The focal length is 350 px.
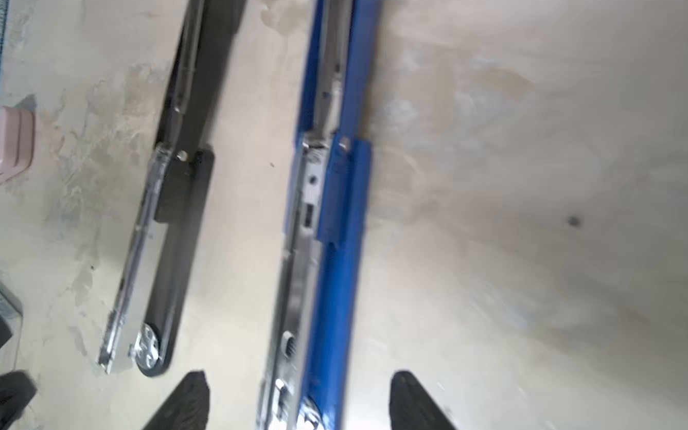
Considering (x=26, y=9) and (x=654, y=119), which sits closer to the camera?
(x=654, y=119)

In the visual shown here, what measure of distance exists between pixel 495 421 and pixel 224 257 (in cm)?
15.8

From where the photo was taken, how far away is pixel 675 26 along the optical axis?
4.97 inches

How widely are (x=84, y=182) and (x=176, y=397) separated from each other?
311 mm

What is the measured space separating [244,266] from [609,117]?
18.0 centimetres

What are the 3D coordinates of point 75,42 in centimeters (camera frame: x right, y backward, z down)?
(-28.3, -32.4, -17.0)

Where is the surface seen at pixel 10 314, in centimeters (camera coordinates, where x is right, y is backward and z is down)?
(-36.6, -33.9, 10.2)

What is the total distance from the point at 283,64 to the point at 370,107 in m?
0.07

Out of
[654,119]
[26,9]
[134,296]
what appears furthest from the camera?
[26,9]

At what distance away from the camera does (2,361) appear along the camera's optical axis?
337 millimetres

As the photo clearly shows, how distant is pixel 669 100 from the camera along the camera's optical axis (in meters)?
0.13

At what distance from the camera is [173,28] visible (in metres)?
0.25

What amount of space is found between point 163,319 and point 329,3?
0.694 feet

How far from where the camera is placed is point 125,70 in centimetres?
27.7

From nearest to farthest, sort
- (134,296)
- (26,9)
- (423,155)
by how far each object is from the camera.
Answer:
1. (423,155)
2. (134,296)
3. (26,9)

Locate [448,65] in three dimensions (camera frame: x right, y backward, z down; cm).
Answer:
(4.5, -15.7, -6.2)

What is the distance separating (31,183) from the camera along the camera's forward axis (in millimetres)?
355

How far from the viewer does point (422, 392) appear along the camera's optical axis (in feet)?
0.29

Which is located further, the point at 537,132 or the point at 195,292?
the point at 195,292

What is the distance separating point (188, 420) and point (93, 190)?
0.30 meters

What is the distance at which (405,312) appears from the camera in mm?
162

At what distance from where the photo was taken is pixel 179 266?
0.746ft

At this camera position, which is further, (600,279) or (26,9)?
(26,9)
